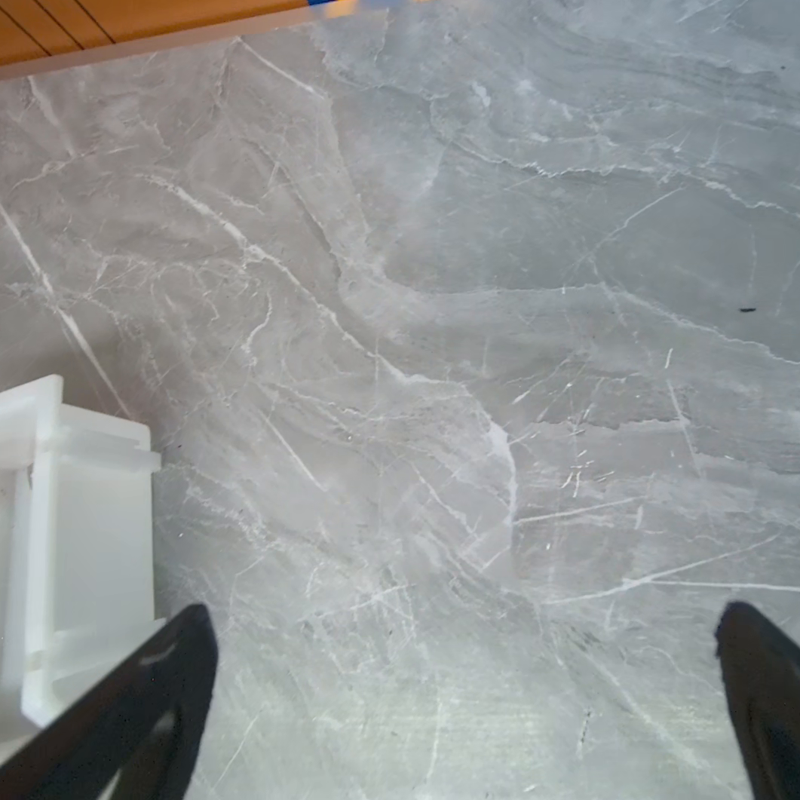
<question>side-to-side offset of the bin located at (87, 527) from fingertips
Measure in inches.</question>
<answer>left by 7.7 inches</answer>
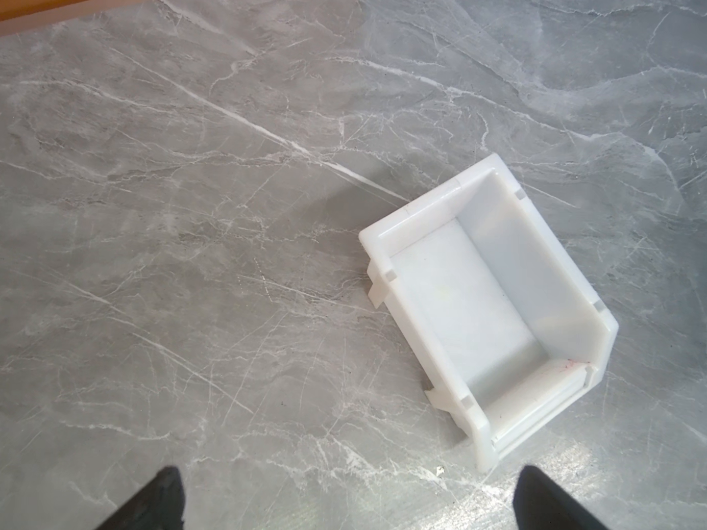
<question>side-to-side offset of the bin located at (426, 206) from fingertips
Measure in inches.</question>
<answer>right by 2.1 inches</answer>
